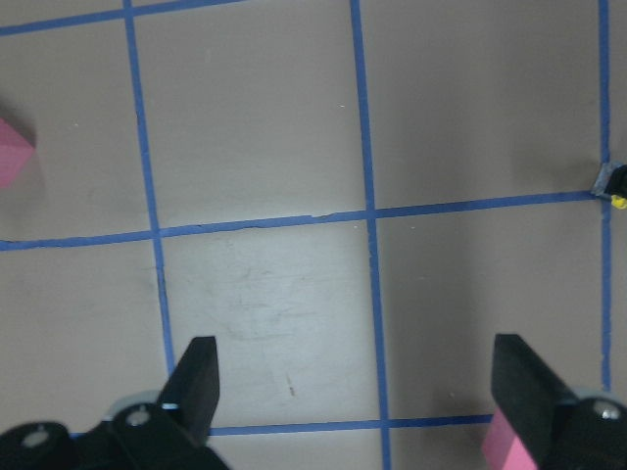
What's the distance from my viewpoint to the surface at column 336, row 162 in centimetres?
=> 48.0 cm
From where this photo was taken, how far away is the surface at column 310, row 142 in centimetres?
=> 47.9 cm
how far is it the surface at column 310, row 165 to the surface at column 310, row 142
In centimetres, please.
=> 2.4 cm
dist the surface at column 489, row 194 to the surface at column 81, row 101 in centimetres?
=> 44.3 cm
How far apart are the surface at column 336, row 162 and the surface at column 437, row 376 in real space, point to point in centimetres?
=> 25.7 cm
